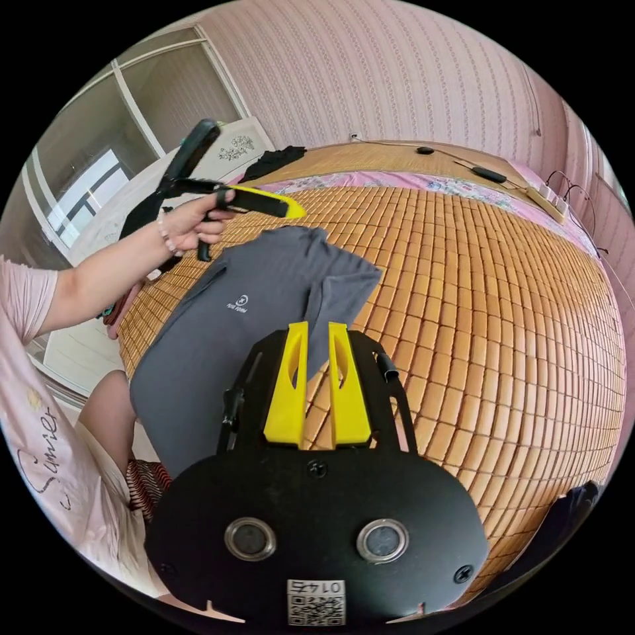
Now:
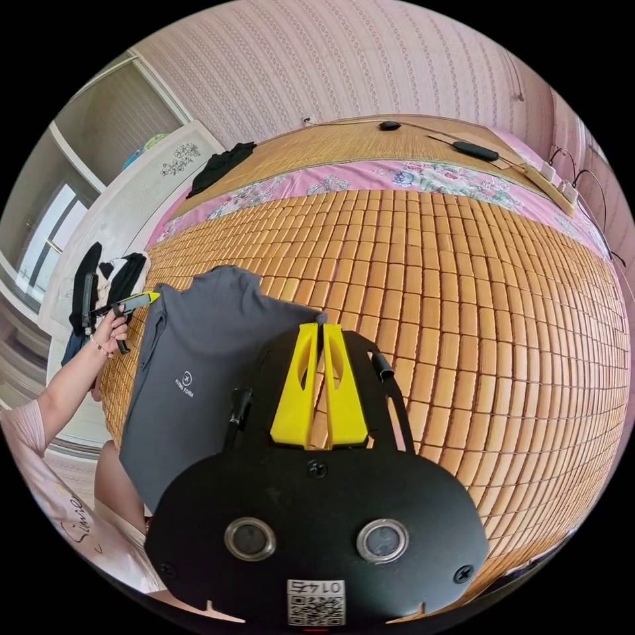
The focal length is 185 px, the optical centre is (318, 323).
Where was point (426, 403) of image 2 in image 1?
[454, 285]
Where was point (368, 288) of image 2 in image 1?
[412, 233]
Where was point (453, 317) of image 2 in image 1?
[464, 250]
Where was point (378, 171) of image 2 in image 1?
[416, 179]
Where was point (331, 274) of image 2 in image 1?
[387, 224]
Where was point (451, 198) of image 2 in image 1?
[465, 199]
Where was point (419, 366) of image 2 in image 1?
[446, 268]
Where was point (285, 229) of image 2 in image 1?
[350, 202]
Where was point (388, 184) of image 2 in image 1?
[423, 187]
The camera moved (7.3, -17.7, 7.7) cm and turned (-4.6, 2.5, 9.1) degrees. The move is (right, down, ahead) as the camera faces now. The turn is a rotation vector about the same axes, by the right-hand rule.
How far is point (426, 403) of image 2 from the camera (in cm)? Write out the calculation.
Match in image 1: (454, 285)
Lens distortion: too large to triangulate
Depth by eye ≈ 14.8 cm
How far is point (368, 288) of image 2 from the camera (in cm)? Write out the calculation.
Match in image 1: (412, 233)
Lens distortion: too large to triangulate
Depth by eye ≈ 21.4 cm
